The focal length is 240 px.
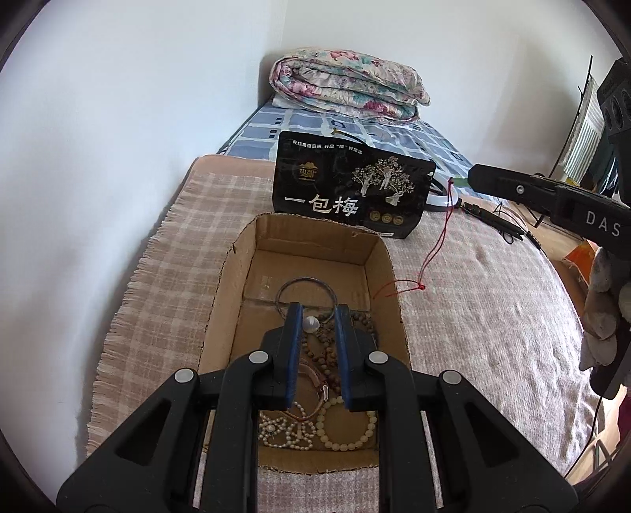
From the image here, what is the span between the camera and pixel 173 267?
0.939 ft

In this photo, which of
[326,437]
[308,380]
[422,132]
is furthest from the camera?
[422,132]

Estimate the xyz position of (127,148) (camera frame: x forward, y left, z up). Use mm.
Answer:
(227, 249, 132)

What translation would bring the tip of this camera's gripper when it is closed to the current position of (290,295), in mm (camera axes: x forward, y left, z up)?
(154, 30, -20)

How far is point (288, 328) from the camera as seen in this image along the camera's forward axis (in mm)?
99

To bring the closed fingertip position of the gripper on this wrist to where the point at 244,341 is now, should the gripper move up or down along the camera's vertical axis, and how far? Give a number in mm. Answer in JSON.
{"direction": "down", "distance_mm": 64}

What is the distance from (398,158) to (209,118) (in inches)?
17.51

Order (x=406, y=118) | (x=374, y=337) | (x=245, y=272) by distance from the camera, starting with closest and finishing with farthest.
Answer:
(x=374, y=337)
(x=245, y=272)
(x=406, y=118)

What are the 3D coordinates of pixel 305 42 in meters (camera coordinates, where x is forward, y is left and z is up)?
(1.050, 0.065, 1.218)

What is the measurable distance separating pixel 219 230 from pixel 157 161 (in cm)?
16.1

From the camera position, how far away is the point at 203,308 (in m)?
0.258

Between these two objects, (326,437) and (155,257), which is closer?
(326,437)

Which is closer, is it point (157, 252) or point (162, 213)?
point (157, 252)

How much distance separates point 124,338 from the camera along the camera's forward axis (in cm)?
20.0

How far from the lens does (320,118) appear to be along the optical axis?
0.893m

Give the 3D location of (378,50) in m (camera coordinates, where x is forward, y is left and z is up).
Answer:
(1.076, -0.375, 1.202)

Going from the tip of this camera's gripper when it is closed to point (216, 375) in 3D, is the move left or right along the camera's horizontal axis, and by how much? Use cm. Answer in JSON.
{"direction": "left", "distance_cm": 3.4}

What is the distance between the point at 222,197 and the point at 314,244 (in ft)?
0.684

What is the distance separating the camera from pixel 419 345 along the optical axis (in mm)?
271

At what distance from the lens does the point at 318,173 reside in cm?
33.3

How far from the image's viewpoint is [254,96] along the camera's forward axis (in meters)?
0.841

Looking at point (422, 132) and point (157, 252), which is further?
point (422, 132)

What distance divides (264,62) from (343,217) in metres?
0.929

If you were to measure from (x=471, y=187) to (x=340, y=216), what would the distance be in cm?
24.8

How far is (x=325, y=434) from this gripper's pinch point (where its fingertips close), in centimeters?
14.8

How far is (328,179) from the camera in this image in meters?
0.339

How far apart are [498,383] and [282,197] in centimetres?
42.2
